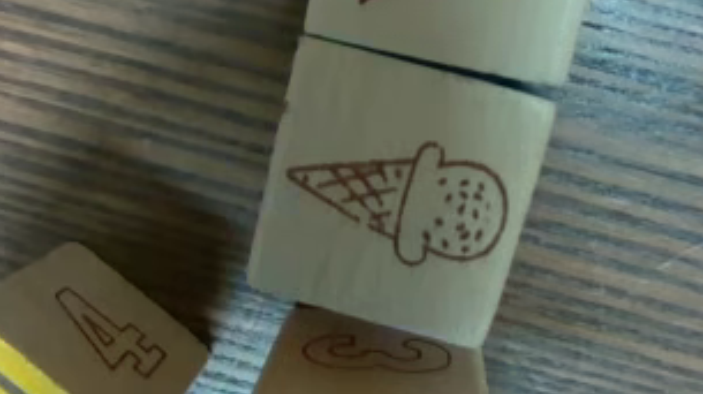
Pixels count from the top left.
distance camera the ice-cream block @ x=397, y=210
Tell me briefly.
About 8.5 centimetres from the camera.
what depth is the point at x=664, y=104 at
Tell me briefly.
Around 10.8 centimetres.
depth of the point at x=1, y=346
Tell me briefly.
Depth: 9.4 centimetres.
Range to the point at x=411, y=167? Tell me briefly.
Approximately 8.4 centimetres.
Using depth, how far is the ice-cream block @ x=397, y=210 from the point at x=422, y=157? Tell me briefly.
About 0.7 centimetres, straight-line.
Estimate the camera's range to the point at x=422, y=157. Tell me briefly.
Depth: 8.3 centimetres.
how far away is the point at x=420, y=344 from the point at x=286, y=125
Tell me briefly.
Best guess: 3.7 centimetres.
